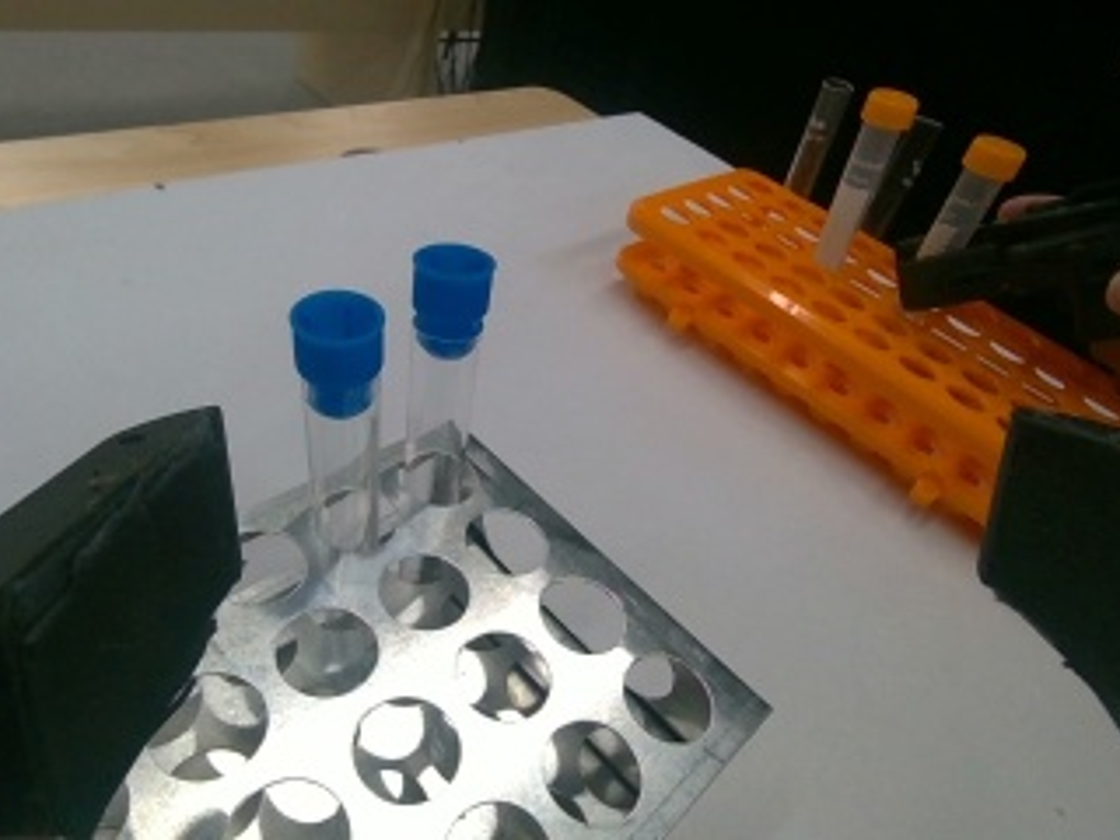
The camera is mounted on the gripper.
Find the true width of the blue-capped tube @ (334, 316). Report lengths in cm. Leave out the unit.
1.3
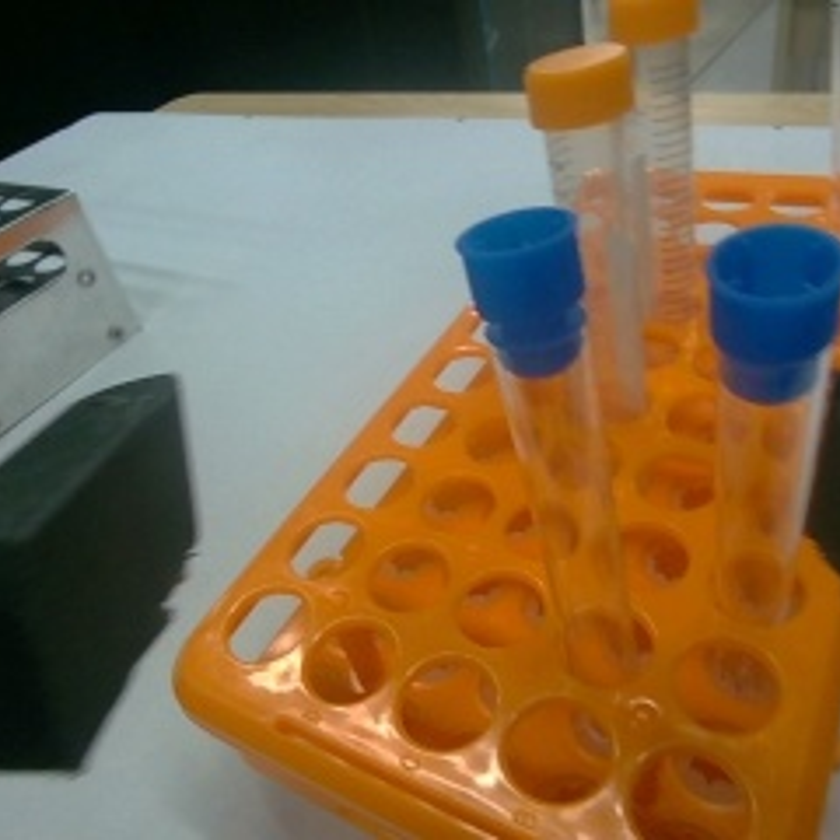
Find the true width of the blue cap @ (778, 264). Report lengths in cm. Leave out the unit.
1.4
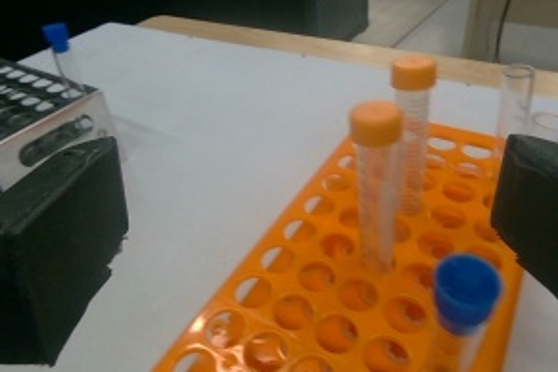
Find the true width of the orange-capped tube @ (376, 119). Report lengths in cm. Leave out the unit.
1.7
